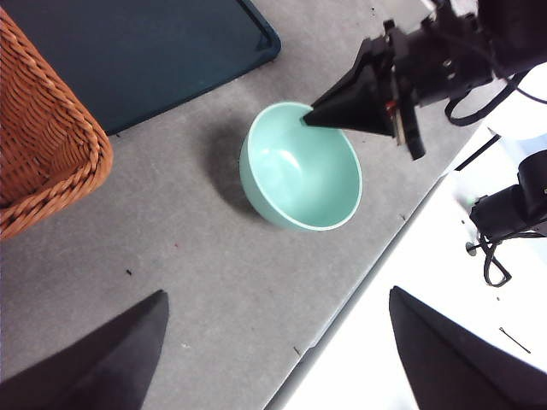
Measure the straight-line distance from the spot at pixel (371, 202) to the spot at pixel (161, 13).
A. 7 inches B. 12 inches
B.
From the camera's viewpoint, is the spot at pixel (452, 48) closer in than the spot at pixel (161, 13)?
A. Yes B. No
A.
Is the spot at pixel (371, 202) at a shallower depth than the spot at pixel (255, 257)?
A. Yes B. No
B.
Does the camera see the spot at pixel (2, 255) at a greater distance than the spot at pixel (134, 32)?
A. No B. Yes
A.
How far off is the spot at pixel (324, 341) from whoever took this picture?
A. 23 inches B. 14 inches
B.
